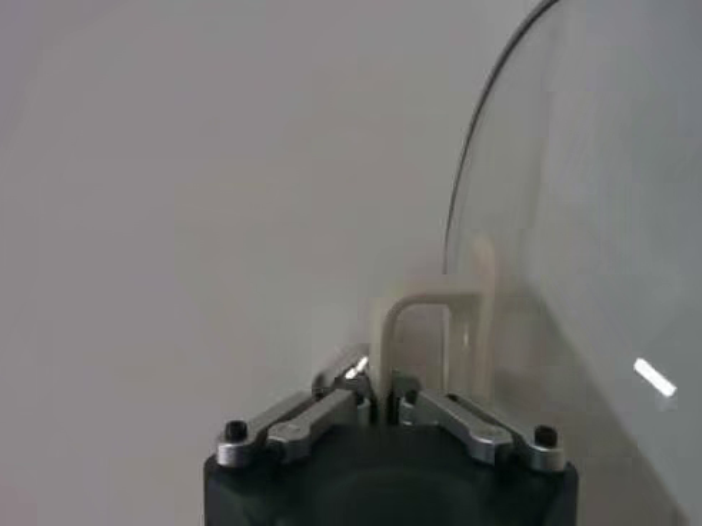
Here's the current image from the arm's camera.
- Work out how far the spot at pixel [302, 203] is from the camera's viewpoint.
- approx. 60.4 centimetres
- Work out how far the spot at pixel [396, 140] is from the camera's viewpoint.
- approx. 56.2 centimetres
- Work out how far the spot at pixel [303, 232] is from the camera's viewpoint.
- approx. 62.5 centimetres
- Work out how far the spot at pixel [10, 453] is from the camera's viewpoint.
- approx. 62.1 centimetres
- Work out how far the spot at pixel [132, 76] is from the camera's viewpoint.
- approx. 52.3 centimetres
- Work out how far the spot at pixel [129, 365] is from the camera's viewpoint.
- approx. 68.7 centimetres
